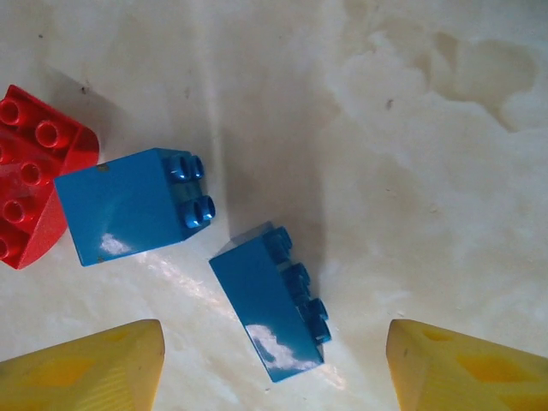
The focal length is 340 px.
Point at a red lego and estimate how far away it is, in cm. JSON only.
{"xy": [44, 145], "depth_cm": 11.8}
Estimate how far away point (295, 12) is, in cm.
12.7
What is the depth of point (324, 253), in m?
0.14
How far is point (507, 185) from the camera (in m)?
0.13
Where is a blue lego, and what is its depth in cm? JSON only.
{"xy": [141, 201], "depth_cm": 11.0}
